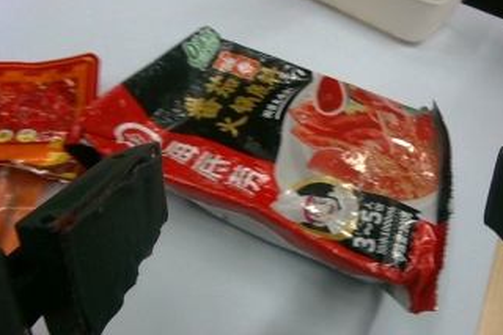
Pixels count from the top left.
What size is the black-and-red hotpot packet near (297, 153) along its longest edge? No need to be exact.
8 inches

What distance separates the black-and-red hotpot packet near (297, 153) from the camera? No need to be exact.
7 inches

